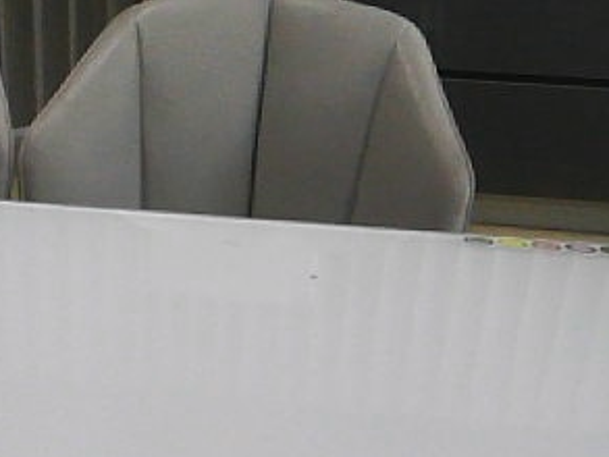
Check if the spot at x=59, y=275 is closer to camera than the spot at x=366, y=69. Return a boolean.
True
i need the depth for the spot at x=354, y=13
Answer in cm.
115.6 cm
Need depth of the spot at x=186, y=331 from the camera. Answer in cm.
64.5 cm
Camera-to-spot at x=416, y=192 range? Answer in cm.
105.1 cm
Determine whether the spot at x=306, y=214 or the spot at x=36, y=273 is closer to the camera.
The spot at x=36, y=273
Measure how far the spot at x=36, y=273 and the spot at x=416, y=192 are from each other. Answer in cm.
45.4 cm
